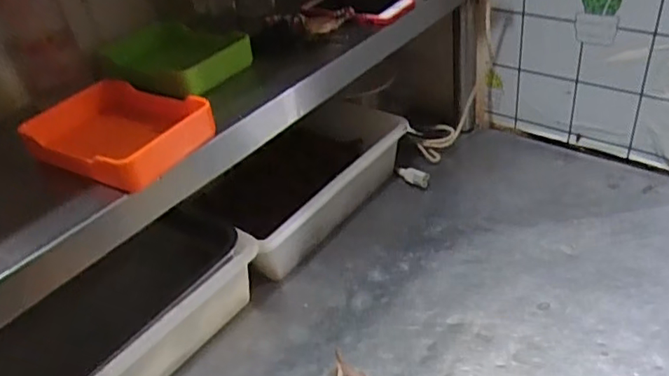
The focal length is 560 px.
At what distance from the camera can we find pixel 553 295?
0.711 metres

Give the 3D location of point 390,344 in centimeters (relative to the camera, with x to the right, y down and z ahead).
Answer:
(6.9, 19.4, 69.1)

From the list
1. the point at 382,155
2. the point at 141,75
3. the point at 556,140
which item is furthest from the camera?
the point at 556,140

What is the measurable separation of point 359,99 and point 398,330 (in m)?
0.444

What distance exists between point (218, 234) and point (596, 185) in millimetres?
578

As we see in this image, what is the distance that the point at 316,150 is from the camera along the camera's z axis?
1.001m

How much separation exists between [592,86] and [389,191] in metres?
0.365

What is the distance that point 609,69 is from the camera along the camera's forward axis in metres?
0.847

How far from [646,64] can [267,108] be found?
1.884 feet

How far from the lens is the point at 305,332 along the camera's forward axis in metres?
0.724

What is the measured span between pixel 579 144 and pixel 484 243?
29.3cm

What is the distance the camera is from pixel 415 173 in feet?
2.986

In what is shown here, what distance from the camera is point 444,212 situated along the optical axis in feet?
2.811

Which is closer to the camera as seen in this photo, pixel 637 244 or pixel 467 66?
pixel 637 244

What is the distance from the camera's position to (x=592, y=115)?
90.3cm

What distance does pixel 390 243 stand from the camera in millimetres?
820

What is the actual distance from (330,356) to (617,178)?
532 mm

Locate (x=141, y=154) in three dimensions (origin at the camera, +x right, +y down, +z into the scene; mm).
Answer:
(-172, -30, 507)

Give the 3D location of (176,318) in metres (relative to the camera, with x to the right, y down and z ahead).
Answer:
(-0.185, 0.153, 0.664)

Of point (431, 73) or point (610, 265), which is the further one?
point (431, 73)

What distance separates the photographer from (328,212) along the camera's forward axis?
85.3cm

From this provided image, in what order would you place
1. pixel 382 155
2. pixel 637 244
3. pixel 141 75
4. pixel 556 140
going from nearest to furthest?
1. pixel 141 75
2. pixel 637 244
3. pixel 382 155
4. pixel 556 140
